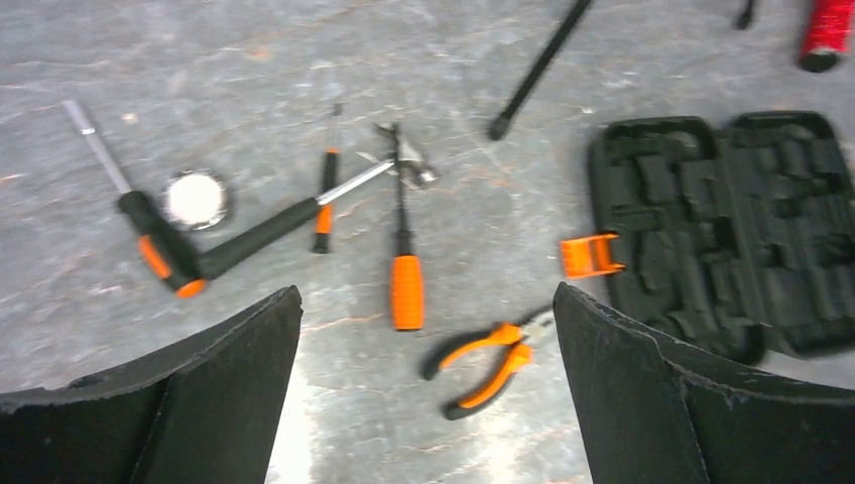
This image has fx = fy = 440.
the screwdriver at x=407, y=292 lateral side vs the fingertips ... left
jaw tips to the screwdriver at x=407, y=292 forward along the approach axis ... 12 cm
